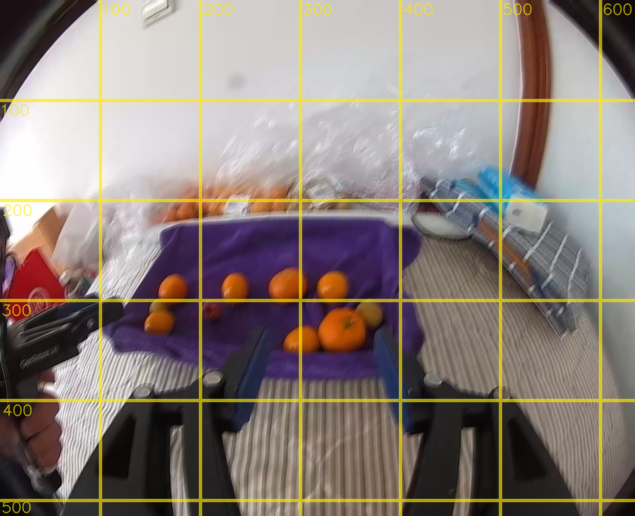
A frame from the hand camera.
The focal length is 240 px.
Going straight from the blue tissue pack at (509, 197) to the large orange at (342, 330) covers 328 millimeters.
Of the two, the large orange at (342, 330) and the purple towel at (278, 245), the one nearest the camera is the large orange.
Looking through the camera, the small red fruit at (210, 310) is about 259 millimeters away.
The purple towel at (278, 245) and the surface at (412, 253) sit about 187 millimeters from each other.
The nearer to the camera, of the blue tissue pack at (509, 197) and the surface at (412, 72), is the blue tissue pack at (509, 197).
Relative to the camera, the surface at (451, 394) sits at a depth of 66 millimeters.
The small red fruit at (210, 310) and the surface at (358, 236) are 214 millimeters apart.
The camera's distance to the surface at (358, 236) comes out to 330 millimeters.
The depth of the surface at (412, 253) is 318 millimeters.
